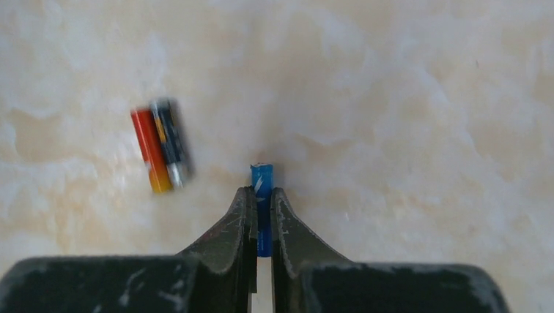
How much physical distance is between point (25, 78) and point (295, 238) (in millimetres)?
168

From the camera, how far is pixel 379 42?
148mm

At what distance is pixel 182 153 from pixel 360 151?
86 mm

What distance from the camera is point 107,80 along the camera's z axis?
158mm

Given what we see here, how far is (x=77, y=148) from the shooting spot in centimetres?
16.3

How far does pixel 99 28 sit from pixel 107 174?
7.4cm

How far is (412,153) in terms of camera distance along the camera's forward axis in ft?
0.497

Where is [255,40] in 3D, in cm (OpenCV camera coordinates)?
(-1.0, -5.6, 15.1)

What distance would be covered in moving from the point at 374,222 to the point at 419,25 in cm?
9.6

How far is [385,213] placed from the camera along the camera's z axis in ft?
0.510

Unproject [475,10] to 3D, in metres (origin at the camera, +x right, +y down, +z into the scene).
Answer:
(0.091, -0.067, 0.143)

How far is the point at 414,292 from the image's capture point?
3.2 cm

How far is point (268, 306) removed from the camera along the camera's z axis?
0.165m

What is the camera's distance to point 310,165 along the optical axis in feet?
0.510

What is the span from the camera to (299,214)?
0.158m

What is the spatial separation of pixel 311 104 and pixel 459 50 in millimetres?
72

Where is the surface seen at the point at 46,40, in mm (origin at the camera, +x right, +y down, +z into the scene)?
(-118, -60, 159)

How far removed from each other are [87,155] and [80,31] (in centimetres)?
6.3
